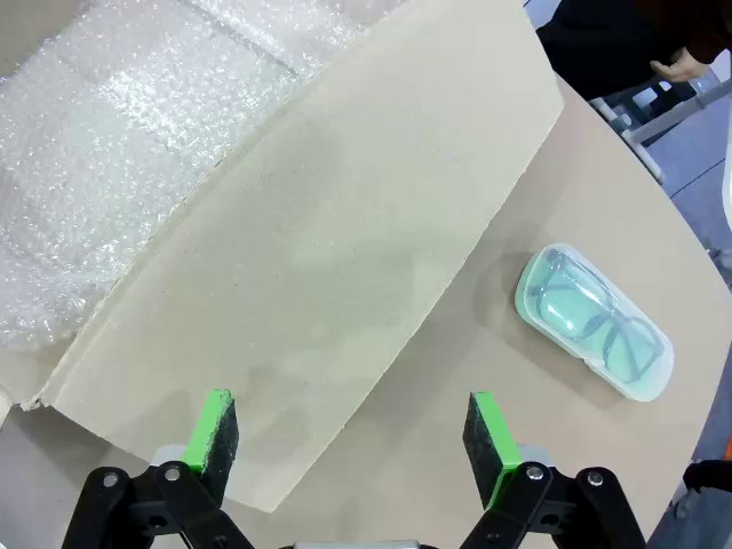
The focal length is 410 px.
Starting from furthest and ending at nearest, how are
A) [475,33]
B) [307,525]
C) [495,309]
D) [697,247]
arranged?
[697,247] > [495,309] > [307,525] > [475,33]

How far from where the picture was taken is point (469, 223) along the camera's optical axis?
0.22 m

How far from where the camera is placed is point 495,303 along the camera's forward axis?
0.859ft

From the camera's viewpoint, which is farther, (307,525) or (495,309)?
(495,309)

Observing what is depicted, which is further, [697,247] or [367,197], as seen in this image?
[697,247]

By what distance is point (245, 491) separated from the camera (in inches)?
7.10

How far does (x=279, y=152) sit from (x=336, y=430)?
0.14 m

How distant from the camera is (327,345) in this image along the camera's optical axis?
0.609 feet

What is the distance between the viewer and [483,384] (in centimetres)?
25.5

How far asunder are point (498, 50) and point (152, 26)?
0.23 meters

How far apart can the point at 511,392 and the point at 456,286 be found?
0.08 m

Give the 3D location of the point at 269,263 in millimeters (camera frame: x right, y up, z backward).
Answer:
(-38, 7, -158)

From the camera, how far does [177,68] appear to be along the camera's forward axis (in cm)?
22.6

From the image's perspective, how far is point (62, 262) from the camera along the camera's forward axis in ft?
0.64

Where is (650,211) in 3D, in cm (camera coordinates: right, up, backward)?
(25.2, 6.3, -30.3)

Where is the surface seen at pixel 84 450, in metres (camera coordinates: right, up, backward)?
(-0.179, -0.106, -0.202)

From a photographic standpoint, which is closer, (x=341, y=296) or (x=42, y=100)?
(x=341, y=296)

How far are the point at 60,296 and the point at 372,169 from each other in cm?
17.0

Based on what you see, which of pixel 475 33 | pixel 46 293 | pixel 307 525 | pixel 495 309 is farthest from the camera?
pixel 495 309

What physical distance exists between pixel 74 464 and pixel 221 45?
0.29 m

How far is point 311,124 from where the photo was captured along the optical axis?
152 mm

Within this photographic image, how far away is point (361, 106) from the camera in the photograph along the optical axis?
0.538ft

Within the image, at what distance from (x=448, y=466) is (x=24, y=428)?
287mm
